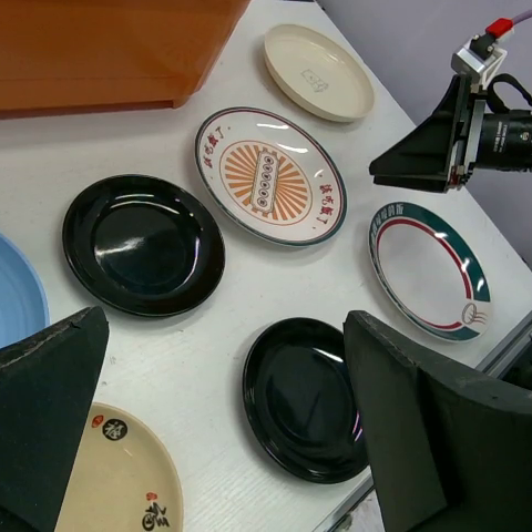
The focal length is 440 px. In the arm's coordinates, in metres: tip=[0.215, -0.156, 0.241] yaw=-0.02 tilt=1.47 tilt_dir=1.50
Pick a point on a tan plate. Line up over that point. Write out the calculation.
Tan plate: at (125, 487)
Going straight down, the gripper lands at: (106, 438)
Offset right in the image: about 0.020 m
Offset up in the image: about -0.032 m
Image right, in the arm's axes = (cos(yaw), sin(yaw)) = (cos(-0.02), sin(-0.02)) = (1.000, -0.020)
Image up, in the arm's axes = (-sin(yaw), cos(yaw)) = (0.020, 1.000)
Move = offset right * image right + offset up * image up = 0.020 * (1.000, -0.020) + (-0.032) * (0.020, 1.000) = (0.019, -0.032) m
New position = tip + move = (0.215, -0.156) + (0.019, -0.032) = (0.234, -0.188) m
Length of the move = sqrt(0.019^2 + (-0.032)^2) = 0.037 m
Lined up already (within 0.02 m)? 0.037 >= 0.02, so no
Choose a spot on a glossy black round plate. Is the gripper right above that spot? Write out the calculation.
Glossy black round plate: at (144, 248)
Going straight down, the gripper lands at: (106, 438)
Offset right in the image: about 0.008 m
Offset up in the image: about 0.168 m
Image right, in the arm's axes = (cos(yaw), sin(yaw)) = (cos(-0.02), sin(-0.02)) = (1.000, -0.020)
Image up, in the arm's axes = (-sin(yaw), cos(yaw)) = (0.020, 1.000)
Move = offset right * image right + offset up * image up = 0.008 * (1.000, -0.020) + 0.168 * (0.020, 1.000) = (0.011, 0.168) m
New position = tip + move = (0.215, -0.156) + (0.011, 0.168) = (0.226, 0.012) m
Length of the move = sqrt(0.011^2 + 0.168^2) = 0.168 m
Lined up (within 0.02 m)? 0.168 >= 0.02, so no
